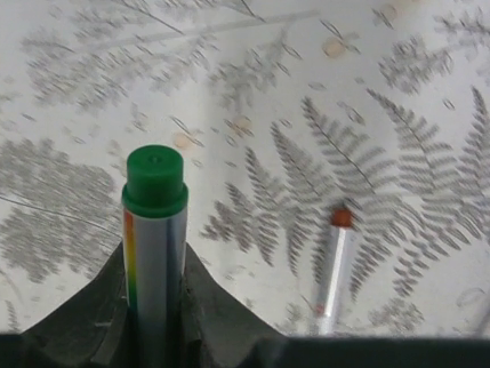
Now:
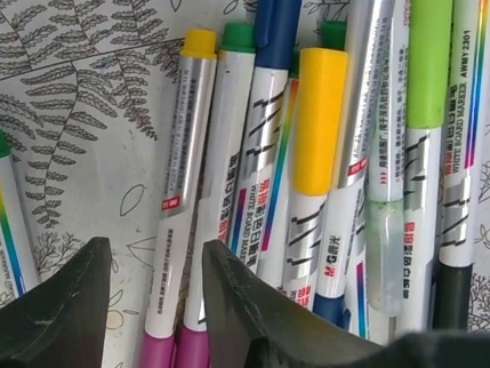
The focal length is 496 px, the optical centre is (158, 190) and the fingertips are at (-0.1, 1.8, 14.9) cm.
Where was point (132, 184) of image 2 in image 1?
[474, 287]
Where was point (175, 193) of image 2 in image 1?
out of view
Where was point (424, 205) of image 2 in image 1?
out of view
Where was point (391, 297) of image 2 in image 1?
out of view
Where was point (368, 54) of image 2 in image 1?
out of view
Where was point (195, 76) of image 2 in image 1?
out of view
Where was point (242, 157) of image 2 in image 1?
out of view
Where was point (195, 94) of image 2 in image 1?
out of view
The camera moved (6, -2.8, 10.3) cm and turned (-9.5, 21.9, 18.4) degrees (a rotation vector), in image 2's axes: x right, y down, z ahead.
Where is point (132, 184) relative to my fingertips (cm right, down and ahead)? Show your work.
Match in image 1: (474, 287)
Lens distortion: small
Without the rotation = (474, 287) rotated by (9.5, -21.9, -18.4) degrees = (252, 135)
Disparity in x = 252 - 132 = 120 px
Pixels from centre = 252 - 158 = 94 px
Depth = (focal length · move right - pixels from centre · move ahead) / disparity = (496 · 6 - 94 · 10.3) / 120 = (2976 - 968.2) / 120 = 2007.8 / 120 = 16.7 cm
Right of the camera = (x - centre x) · depth / focal length = (132 - 158) · 16.7 / 496 = -0.9 cm
Down from the camera = (y - centre y) · depth / focal length = (184 - 190) · 16.7 / 496 = -0.2 cm
From the fingertips = (right, down, depth) - fingertips = (-0.9, -0.2, 16.7) - (-0.1, 1.8, 14.9) = (-0.8, -2.0, 1.8) cm
Between the fingers? no
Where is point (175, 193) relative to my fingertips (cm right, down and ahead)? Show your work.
Match in image 1: out of view, so can't triangulate
Estimated depth ≈ 15.3 cm
Right of the camera = (x - centre x) · depth / focal length = (175 - 158) · 15.3 / 496 = 0.5 cm
Down from the camera = (y - centre y) · depth / focal length = (193 - 190) · 15.3 / 496 = 0.1 cm
From the fingertips = (right, down, depth) - fingertips = (0.5, 0.1, 15.3) - (-0.1, 1.8, 14.9) = (0.6, -1.7, 0.4) cm
Between the fingers? no
